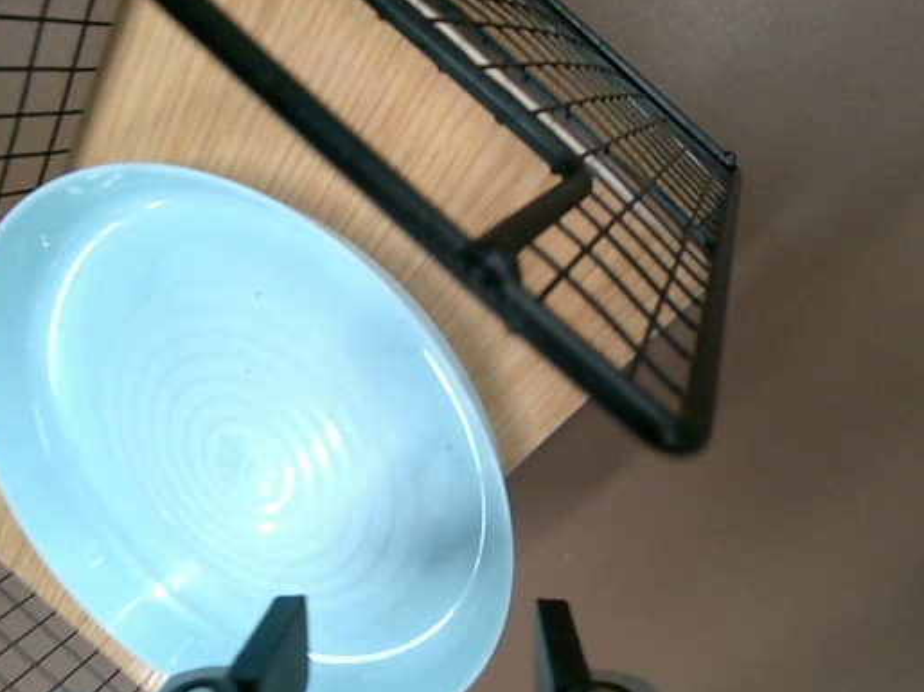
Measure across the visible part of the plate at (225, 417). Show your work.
Real size ~ 15.8 cm
Edges: (8, 213), (474, 679)
Size in pixels = sqrt((474 - 8)**2 + (679 - 213)**2) = 659 px
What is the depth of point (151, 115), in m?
0.185
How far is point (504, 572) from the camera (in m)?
0.160
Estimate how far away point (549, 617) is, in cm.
14.6
